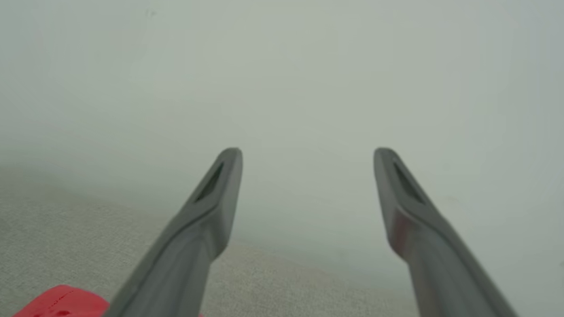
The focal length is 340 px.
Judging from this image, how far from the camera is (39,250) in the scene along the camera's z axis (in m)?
0.36

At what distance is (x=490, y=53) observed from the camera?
0.43m

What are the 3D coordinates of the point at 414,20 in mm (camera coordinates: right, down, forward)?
(187, -197, 443)

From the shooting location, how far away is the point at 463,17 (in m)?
0.42

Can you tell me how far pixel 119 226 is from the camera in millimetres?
429

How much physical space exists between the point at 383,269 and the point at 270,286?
0.961ft

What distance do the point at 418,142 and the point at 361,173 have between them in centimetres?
10.2

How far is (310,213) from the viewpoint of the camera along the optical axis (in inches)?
23.15

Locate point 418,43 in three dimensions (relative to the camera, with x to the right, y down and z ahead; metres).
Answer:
(0.195, -0.166, 0.452)

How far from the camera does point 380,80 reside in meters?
0.48

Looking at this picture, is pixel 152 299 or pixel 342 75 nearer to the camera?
pixel 152 299

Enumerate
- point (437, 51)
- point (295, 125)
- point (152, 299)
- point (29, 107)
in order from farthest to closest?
point (29, 107)
point (295, 125)
point (437, 51)
point (152, 299)

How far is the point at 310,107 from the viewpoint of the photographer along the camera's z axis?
0.53 m

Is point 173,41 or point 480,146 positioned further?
point 173,41

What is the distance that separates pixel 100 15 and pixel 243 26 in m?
0.27

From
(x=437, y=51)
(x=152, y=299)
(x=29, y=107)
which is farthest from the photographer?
(x=29, y=107)

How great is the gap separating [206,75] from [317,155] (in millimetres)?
231

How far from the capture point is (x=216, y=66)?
0.55m

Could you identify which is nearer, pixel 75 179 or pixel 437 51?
pixel 437 51

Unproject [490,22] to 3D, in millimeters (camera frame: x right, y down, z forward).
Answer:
(285, -186, 417)

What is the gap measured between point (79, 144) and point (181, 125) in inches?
9.77

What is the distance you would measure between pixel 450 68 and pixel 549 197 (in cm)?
25.0

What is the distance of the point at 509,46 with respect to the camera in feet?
1.38
